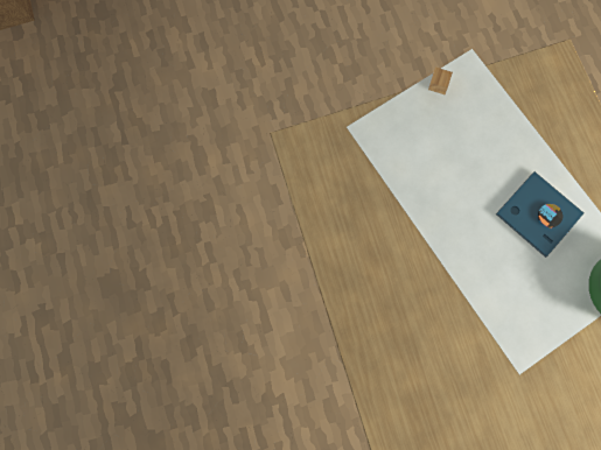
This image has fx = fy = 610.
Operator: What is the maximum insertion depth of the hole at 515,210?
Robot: 0.6cm
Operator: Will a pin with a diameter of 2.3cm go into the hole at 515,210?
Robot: nope
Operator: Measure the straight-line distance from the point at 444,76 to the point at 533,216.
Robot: 26.4cm
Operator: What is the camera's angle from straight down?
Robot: 12 deg
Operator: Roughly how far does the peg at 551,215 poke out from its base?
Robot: 0.7cm
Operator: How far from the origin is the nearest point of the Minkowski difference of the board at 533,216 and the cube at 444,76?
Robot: 18.9cm
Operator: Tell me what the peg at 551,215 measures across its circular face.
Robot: 3.7cm
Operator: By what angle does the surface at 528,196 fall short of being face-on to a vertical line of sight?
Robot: 0 deg
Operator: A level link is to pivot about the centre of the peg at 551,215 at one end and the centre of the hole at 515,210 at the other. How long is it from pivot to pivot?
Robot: 5.4cm
